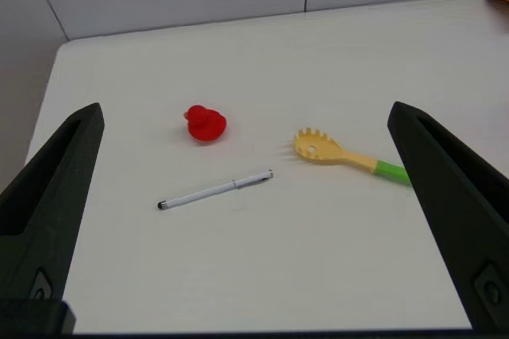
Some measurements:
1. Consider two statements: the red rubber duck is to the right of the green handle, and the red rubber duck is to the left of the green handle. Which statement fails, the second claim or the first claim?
the first claim
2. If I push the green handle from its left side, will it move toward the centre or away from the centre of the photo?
away from the centre
